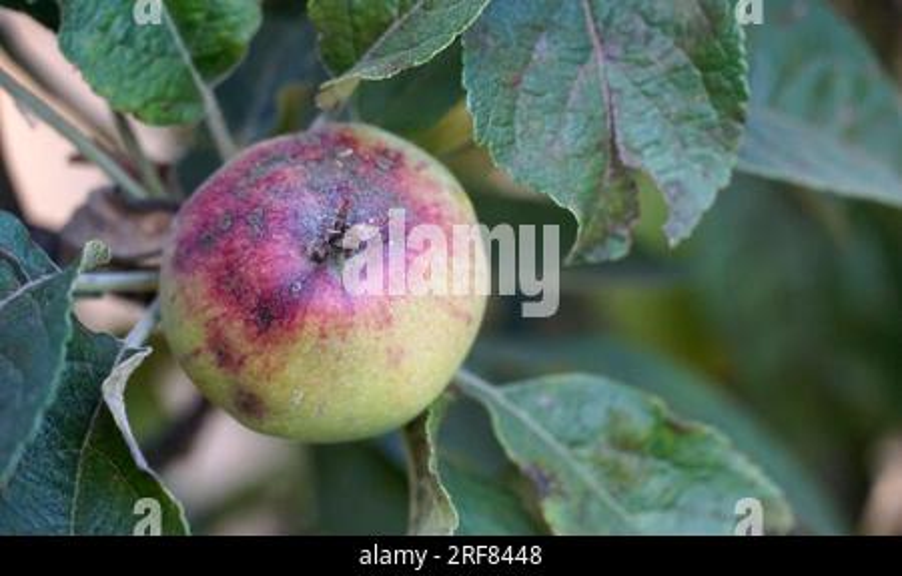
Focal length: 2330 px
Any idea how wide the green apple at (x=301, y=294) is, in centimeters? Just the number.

6.3

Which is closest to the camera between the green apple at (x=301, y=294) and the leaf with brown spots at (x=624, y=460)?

green apple

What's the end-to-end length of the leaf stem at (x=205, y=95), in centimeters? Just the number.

3.7

